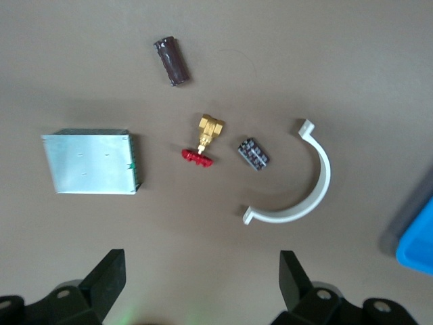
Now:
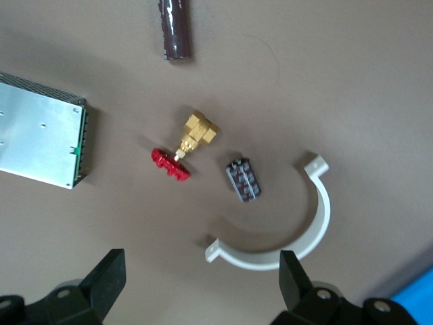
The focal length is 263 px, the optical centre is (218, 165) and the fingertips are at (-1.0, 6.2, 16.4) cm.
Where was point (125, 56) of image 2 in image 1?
[145, 92]
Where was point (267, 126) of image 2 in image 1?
[259, 109]
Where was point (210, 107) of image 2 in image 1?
[213, 109]
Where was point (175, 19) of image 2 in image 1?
[171, 57]
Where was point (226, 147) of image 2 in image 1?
[234, 133]
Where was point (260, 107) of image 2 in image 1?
[249, 97]
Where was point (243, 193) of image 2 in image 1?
[255, 164]
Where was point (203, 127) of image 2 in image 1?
[212, 124]
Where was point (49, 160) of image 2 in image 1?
[115, 177]
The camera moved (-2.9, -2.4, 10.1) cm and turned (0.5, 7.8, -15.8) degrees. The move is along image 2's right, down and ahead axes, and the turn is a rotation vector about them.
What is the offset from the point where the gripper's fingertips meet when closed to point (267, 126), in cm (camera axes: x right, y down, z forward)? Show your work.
In image 1: (259, 109)
Lens distortion: small
Without the rotation = (259, 109) rotated by (-0.5, -7.8, 15.8) degrees = (236, 120)
Shift in x = 236 − 267 = -31 px
Pixels from centre = 236 − 218 = 18 px
Depth = (focal length × move right − pixels from centre × move ahead) ÷ shift = (263 × (-2.9) − 18 × 10.1) ÷ (-31) = (-762.7 − 181.8) ÷ (-31) = -944.5 ÷ (-31) = 30.5 cm
Right of the camera = (x − centre x) × depth ÷ focal length = (267 − 218) × 30.5 ÷ 263 = 5.7 cm
Down from the camera = (y − centre y) × depth ÷ focal length = (126 − 165) × 30.5 ÷ 263 = -4.5 cm
From the fingertips = (right, down, depth) − fingertips = (5.7, -4.5, 30.5) − (-1.0, 6.2, 16.4) = (6.7, -10.7, 14.1) cm
Between the fingers? no
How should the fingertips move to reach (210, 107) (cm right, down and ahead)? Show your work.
In image 1: (213, 109)
Lens distortion: small
Without the rotation = (213, 109) rotated by (-0.5, -7.8, 15.8) degrees = (193, 107)
Shift in x = 193 − 210 = -17 px
Pixels from centre = 193 − 218 = -25 px
Depth = (focal length × move right − pixels from centre × move ahead) ÷ shift = (263 × (-2.9) − (-25) × 10.1) ÷ (-17) = (-762.7 − (-252.5)) ÷ (-17) = -510.2 ÷ (-17) = 30.0 cm
Right of the camera = (x − centre x) × depth ÷ focal length = (210 − 218) × 30.0 ÷ 263 = -0.9 cm
Down from the camera = (y − centre y) × depth ÷ focal length = (107 − 165) × 30.0 ÷ 263 = -6.6 cm
From the fingertips = (right, down, depth) − fingertips = (-0.9, -6.6, 30.0) − (-1.0, 6.2, 16.4) = (0.1, -12.8, 13.6) cm
Between the fingers? no
